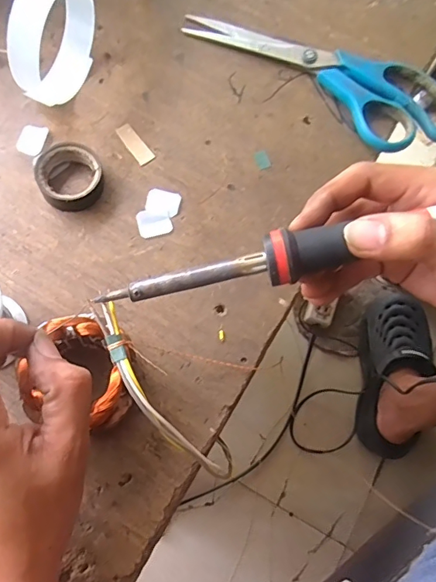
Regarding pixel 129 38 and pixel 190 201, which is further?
pixel 129 38

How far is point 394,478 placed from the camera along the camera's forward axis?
760 millimetres

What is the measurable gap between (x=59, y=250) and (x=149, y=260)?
0.215ft

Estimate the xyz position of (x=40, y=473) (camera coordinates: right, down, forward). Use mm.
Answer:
(-80, 82, 193)

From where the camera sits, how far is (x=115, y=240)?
1.107 feet

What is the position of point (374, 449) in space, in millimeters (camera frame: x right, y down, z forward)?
(264, 270, 781)

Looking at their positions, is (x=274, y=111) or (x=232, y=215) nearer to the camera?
(x=232, y=215)

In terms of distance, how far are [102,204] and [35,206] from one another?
0.050 m

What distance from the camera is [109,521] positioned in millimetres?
270

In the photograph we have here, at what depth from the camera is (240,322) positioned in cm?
32.5

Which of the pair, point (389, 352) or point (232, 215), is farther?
point (389, 352)

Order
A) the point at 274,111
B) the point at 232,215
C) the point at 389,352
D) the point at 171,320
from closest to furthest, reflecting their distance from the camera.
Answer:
1. the point at 171,320
2. the point at 232,215
3. the point at 274,111
4. the point at 389,352

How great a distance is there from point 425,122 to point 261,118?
128 mm

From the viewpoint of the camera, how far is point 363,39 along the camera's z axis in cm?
42.3

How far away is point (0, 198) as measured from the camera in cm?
34.1

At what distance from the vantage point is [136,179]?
35.6 centimetres

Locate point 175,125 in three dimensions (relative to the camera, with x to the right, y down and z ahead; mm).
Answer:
(-35, -129, 377)

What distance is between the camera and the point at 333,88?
396mm

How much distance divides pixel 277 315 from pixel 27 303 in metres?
0.177

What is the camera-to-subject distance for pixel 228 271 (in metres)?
0.255

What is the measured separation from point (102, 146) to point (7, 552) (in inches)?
11.32

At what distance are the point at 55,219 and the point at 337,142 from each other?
0.750 feet

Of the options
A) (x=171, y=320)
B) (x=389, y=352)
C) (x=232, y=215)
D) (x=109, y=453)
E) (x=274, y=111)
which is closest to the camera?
(x=109, y=453)
